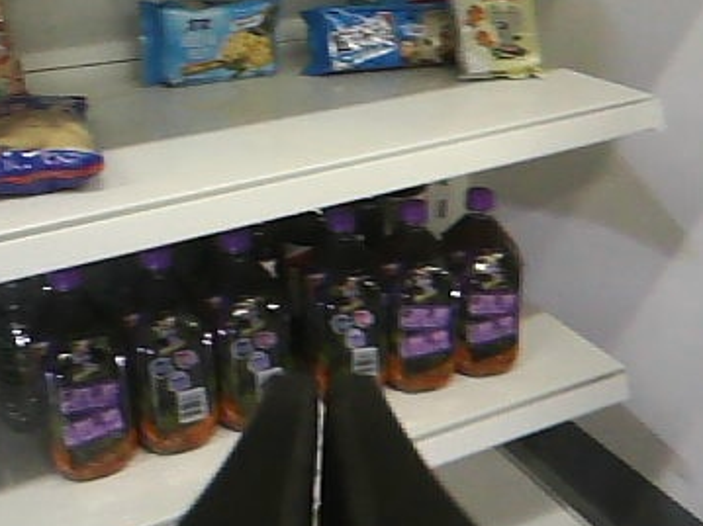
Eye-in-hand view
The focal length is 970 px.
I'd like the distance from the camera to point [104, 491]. 34.7 in.
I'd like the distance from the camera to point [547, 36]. 53.7 in.
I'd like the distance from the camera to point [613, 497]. 55.6 in.
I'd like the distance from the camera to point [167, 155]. 32.5 in.
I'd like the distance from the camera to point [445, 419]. 38.7 in.
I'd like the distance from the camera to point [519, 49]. 40.7 in.
